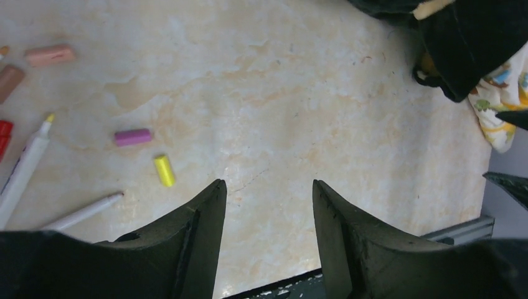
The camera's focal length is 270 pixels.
If this image had been mistakenly mirrored left-to-right, on which side of the red pen cap at (x=6, y=124) would the yellow cap at (x=162, y=163) appear, left or right?
[A] left
[B] right
Answer: A
From the camera, which is not to the right of the other, the yellow cap at (x=162, y=163) or the red pen cap at (x=6, y=124)?
[A] the yellow cap
[B] the red pen cap
Answer: B
